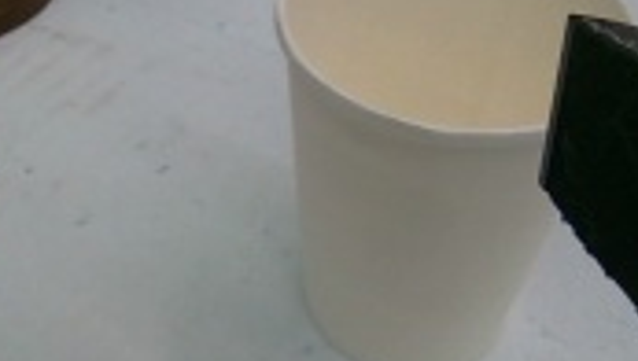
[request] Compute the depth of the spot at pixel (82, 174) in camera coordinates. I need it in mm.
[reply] 255 mm.
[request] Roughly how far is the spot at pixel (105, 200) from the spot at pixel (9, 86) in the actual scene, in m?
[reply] 0.076 m.
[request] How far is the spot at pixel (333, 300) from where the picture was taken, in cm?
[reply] 20.2 cm.
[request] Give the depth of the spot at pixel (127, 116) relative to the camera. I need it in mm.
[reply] 278 mm.
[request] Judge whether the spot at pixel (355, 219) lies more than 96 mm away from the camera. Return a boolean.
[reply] True
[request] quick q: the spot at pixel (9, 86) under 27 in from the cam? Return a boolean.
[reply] True
